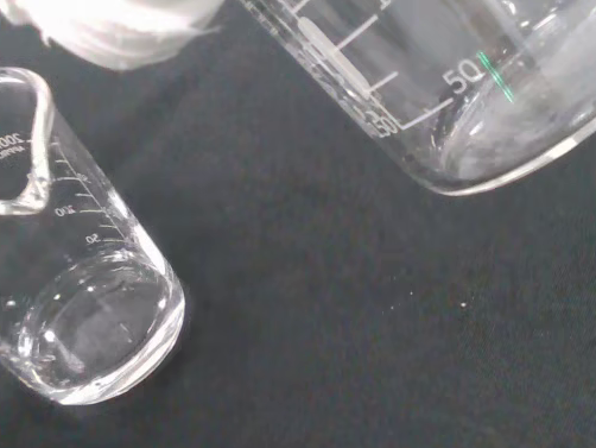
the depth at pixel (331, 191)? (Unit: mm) 291 mm
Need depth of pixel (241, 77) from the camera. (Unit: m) 0.37 m
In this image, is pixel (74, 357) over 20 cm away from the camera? yes
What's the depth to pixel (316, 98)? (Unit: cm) 34 cm
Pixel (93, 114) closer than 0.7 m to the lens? yes
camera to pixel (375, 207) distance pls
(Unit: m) 0.28 m
